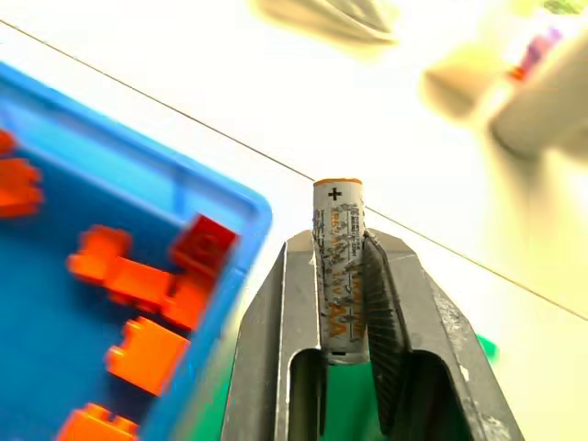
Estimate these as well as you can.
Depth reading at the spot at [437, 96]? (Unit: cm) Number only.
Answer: 41.5
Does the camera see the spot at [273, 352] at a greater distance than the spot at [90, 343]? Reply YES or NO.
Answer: NO.
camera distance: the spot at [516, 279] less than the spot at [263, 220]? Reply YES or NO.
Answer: NO.
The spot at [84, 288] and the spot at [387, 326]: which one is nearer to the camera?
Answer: spot at [387, 326]
